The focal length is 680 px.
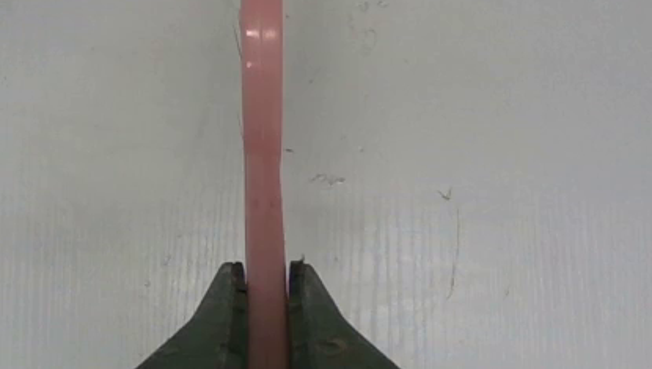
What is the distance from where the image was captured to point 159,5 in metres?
0.353

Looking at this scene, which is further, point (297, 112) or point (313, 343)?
point (297, 112)

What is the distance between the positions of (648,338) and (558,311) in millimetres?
45

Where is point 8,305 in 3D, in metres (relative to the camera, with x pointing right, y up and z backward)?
(-0.162, -0.061, -0.331)

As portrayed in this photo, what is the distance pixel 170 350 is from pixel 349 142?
10.33 inches

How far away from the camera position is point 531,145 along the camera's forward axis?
0.352m

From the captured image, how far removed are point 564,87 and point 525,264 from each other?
9.3 centimetres

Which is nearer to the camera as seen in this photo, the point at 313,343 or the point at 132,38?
the point at 313,343

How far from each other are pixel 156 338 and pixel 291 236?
0.278ft

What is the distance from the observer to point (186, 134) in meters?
0.345

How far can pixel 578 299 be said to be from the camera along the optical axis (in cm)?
34.3

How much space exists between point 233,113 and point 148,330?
118 millimetres

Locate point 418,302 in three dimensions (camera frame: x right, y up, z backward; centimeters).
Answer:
(4.4, -5.8, -34.0)

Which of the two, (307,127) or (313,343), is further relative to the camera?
(307,127)

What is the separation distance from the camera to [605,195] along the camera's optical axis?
0.350 m

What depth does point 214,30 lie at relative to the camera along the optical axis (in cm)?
35.3

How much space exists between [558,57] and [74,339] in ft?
0.937

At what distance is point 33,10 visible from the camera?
1.147ft

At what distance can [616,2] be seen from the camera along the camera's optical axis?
0.364m

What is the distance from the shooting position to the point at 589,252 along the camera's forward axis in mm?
346

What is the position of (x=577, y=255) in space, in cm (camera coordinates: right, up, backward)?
(12.3, -3.5, -34.6)
